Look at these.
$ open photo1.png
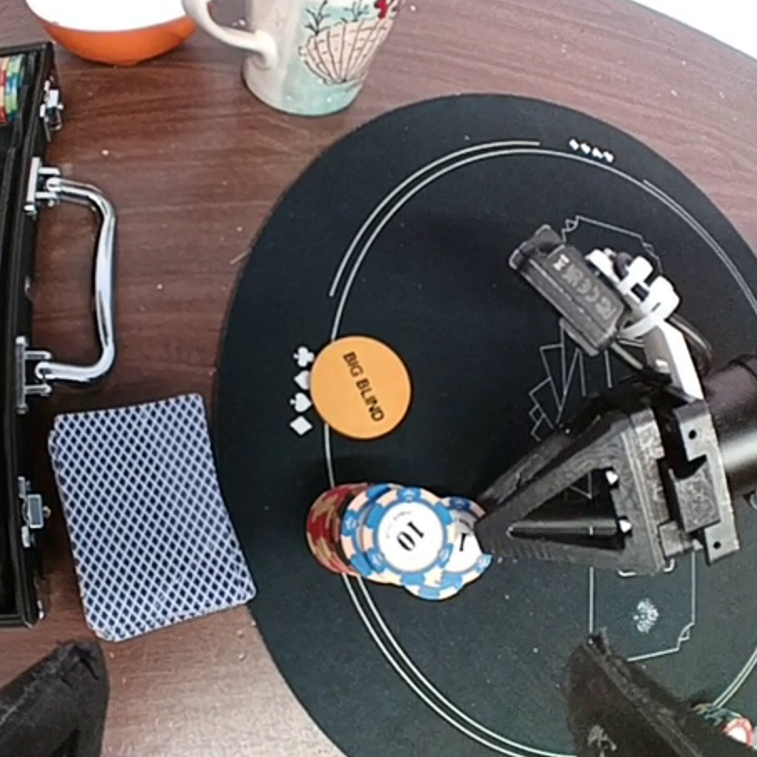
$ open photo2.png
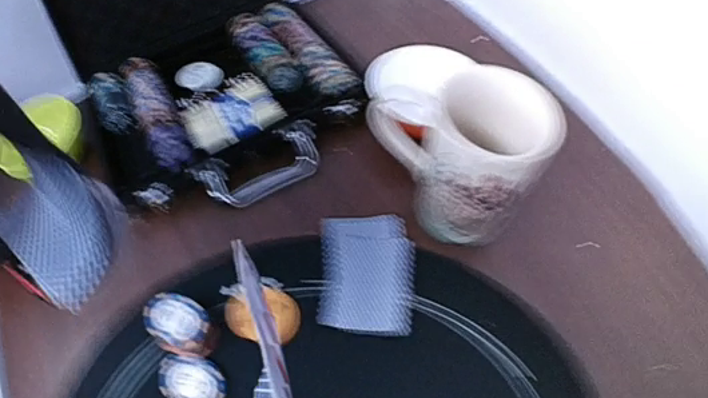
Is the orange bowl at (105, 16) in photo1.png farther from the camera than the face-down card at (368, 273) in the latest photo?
no
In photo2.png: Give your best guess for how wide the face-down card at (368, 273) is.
3.1 inches
